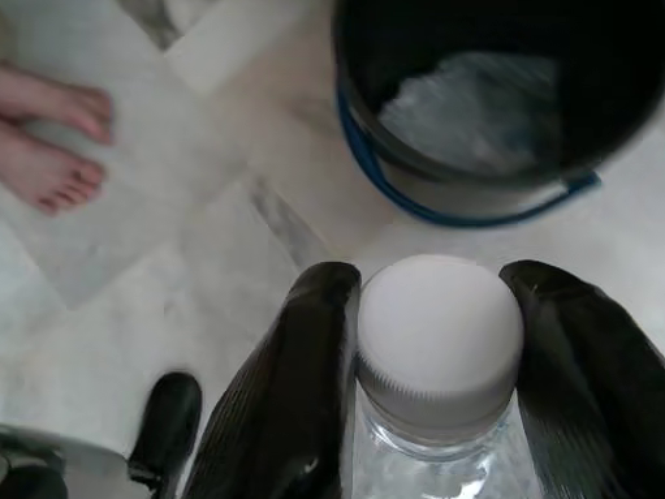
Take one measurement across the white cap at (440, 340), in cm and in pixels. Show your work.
Physical span ≈ 3.1 cm
Opposite edges: (440, 256), (440, 438)
Span in the image = 438 - 256 = 182 px
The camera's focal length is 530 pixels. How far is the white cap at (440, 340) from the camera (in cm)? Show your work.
Depth = focal length × physical span / span in the image = 530 × 3.1 / 182 = 9.0 cm
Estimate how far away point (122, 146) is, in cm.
77.4
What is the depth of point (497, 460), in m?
0.106
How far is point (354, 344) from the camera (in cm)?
8.1
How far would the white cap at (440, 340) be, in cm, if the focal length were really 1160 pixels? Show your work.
Depth = focal length × physical span / span in the image = 1160 × 3.1 / 182 = 19.8 cm
